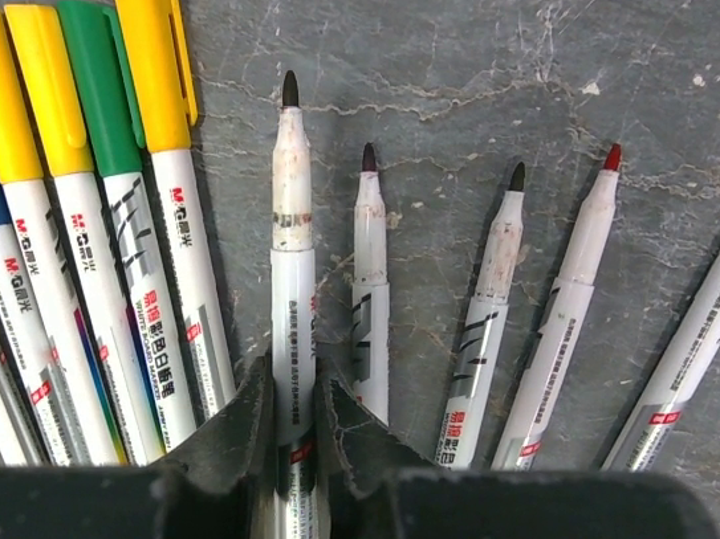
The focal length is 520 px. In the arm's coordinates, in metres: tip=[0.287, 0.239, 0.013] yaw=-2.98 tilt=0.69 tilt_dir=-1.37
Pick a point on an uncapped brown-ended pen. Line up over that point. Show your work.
Uncapped brown-ended pen: at (292, 235)
Where the gripper would land: (297, 373)
Offset right in the picture: about 0.001 m
Offset up in the picture: about 0.040 m
Picture right, in the arm's axes = (cos(yaw), sin(yaw)) = (cos(-2.98), sin(-2.98)) = (-0.987, -0.161)
Picture up, in the arm's axes = (-sin(yaw), cos(yaw)) = (0.161, -0.987)
Move = offset right * picture right + offset up * picture up = 0.001 * (-0.987, -0.161) + 0.040 * (0.161, -0.987) = (0.005, -0.040) m
New position = tip + move = (0.287, 0.239) + (0.005, -0.040) = (0.292, 0.199) m
Length of the move = sqrt(0.005^2 + (-0.040)^2) = 0.040 m
Lined up before moving (within 0.02 m)? 0.040 >= 0.02, so no
